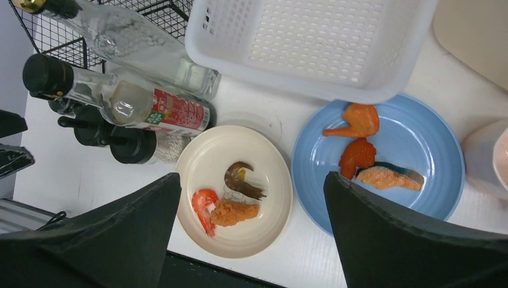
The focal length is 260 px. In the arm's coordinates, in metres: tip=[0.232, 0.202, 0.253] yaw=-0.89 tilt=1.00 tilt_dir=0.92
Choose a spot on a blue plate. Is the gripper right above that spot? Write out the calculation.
Blue plate: pixel (415, 142)
Going straight down, the gripper lands at: (309, 170)
Error right in the picture ≈ 0.133 m
Error up in the picture ≈ 0.035 m
Picture right, in the arm's axes = (cos(yaw), sin(yaw)) = (cos(-0.89), sin(-0.89)) = (0.629, -0.777)
Picture up, in the arm's axes = (-sin(yaw), cos(yaw)) = (0.777, 0.629)
Move = error right * picture right + error up * picture up = 0.133 * (0.629, -0.777) + 0.035 * (0.777, 0.629) = (0.111, -0.081) m
Target = tip + move = (0.232, 0.202) + (0.111, -0.081) = (0.343, 0.121) m
Length of the move = sqrt(0.111^2 + (-0.081)^2) = 0.137 m
Lined up (within 0.02 m)? 0.137 >= 0.02, so no
